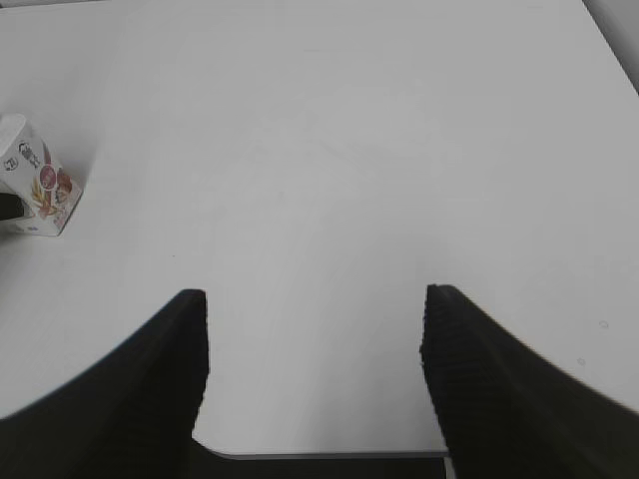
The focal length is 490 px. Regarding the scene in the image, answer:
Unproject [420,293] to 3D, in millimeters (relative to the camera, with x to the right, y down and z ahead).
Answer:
(73, 54, 364)

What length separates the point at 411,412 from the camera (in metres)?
0.314

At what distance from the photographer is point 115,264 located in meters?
0.400

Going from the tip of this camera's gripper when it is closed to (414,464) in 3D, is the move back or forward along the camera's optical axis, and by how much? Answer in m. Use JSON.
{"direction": "forward", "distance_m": 0.176}

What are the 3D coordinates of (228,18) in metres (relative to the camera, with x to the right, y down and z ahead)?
(-0.115, -0.250, 0.606)

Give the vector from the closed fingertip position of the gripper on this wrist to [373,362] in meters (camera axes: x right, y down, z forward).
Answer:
(0.037, 0.071, 0.214)

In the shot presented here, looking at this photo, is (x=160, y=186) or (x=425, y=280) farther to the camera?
(x=160, y=186)

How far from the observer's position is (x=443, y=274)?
372mm

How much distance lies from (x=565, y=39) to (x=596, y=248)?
0.895 ft

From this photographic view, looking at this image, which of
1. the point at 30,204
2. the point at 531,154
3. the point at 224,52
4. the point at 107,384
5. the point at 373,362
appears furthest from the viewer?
the point at 224,52

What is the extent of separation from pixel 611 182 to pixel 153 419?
0.432 m

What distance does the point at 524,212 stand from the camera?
40.2 cm

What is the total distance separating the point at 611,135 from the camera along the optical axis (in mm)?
446

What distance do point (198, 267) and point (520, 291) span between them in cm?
24.7

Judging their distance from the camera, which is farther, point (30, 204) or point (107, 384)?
point (30, 204)

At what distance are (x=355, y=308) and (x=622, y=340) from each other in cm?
18.0

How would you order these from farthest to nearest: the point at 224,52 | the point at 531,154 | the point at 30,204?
the point at 224,52 > the point at 531,154 > the point at 30,204

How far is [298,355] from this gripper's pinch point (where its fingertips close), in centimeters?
23.2

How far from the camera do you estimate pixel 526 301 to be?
35.4cm

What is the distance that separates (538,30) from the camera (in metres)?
0.546

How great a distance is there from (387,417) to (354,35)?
1.388 ft

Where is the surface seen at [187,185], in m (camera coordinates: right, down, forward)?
(-0.123, -0.033, 0.447)

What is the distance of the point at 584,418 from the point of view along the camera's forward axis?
0.221 ft

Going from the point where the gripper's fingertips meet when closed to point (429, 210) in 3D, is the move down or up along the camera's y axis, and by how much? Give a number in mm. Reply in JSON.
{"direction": "up", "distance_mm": 35}

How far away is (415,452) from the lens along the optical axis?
30.0 centimetres

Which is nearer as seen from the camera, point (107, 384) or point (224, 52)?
point (107, 384)

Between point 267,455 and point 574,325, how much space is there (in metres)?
0.223
